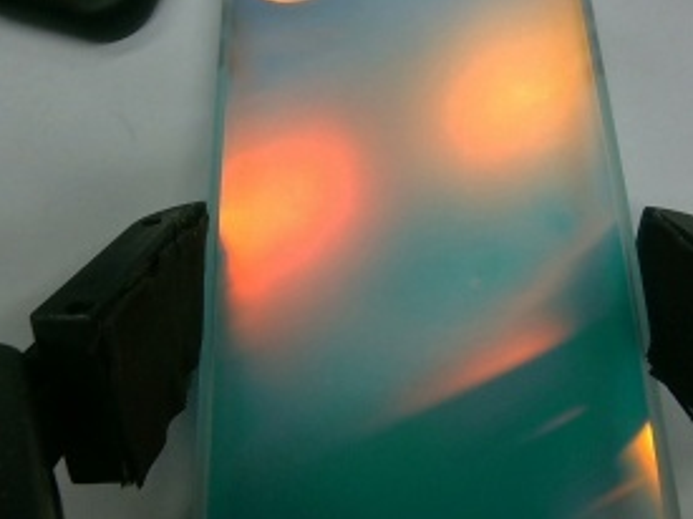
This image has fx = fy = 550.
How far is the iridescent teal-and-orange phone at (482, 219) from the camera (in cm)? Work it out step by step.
Actual size ≈ 7.0 cm
Edge pixels: (220, 219), (628, 219)
Apparent size = 628 - 220 = 408 px
Depth = focal length * actual size / apparent size = 550 * 7.0 / 408 = 9.4 cm
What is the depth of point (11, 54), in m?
0.115
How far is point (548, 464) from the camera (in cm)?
8.2
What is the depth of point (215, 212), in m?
0.094
